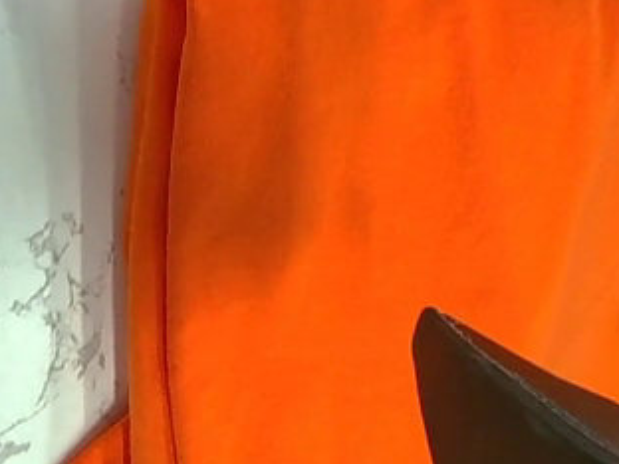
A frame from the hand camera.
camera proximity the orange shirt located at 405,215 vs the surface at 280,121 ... surface at 280,121
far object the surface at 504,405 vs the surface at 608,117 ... surface at 608,117
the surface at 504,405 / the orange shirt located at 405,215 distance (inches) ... 3
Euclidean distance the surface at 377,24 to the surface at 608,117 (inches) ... 3
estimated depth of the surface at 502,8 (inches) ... 7
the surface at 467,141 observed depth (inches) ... 7
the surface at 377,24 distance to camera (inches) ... 6
